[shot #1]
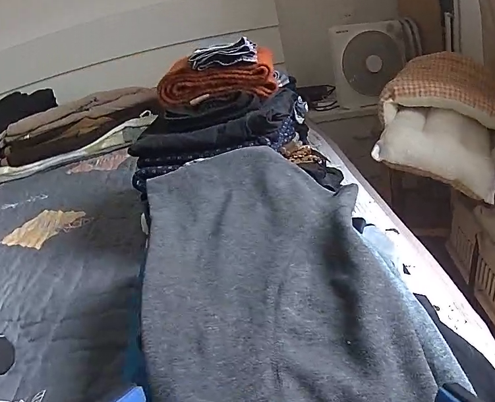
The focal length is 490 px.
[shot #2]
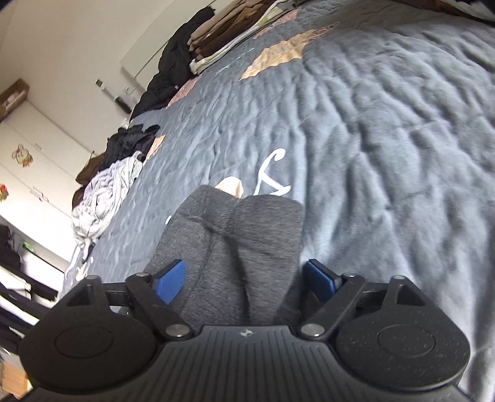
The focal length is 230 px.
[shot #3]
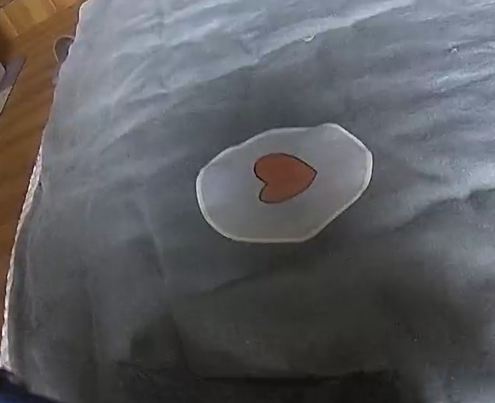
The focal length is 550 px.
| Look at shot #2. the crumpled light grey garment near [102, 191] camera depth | 58 cm |
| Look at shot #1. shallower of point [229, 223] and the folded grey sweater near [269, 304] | the folded grey sweater near [269, 304] |
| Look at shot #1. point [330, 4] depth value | 197 cm |
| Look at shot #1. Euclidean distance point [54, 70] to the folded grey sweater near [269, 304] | 191 cm |
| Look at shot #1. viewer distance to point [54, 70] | 195 cm |
